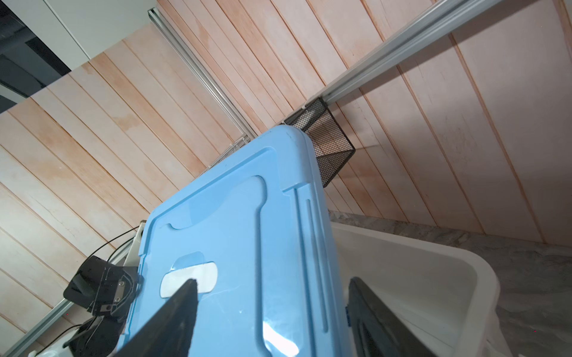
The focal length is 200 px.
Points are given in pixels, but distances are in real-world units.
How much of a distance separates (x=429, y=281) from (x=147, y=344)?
358 mm

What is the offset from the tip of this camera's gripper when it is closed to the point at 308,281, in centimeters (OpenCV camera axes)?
(2.5, 1.7, 3.9)

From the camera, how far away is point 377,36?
0.301 m

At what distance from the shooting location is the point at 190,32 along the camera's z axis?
677 millimetres

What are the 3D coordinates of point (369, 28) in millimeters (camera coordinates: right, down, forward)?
(148, -208, 301)

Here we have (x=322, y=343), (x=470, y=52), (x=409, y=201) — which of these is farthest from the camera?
(x=409, y=201)

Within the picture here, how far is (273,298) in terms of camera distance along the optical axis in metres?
0.148

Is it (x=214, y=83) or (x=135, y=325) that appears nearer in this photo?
(x=135, y=325)

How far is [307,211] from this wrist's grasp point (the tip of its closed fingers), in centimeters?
6.6

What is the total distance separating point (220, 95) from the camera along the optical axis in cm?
77.2

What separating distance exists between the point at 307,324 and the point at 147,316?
24.4 centimetres

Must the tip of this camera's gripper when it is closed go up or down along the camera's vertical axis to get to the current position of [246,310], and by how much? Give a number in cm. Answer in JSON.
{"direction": "down", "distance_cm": 5.1}

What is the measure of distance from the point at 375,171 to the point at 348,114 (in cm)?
15.3

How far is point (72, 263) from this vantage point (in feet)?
1.999

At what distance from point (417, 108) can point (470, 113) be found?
0.212 ft

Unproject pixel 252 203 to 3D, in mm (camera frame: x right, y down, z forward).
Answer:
(-18, 26, 188)

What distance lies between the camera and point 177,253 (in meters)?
0.258

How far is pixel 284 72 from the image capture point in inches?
19.28

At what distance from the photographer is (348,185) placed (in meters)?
0.603

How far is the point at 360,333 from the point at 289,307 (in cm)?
6.6

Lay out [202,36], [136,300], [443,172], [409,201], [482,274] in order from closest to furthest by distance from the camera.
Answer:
[482,274] → [136,300] → [443,172] → [409,201] → [202,36]

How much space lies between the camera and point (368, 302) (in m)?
0.075

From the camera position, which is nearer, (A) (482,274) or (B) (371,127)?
(A) (482,274)

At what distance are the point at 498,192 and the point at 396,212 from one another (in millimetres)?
214

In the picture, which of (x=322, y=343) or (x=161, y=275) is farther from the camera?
(x=161, y=275)

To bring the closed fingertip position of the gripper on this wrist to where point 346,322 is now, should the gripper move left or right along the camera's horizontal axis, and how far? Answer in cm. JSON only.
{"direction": "right", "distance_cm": 4.7}

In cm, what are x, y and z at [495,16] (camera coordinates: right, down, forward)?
(23.7, -15.7, 21.2)
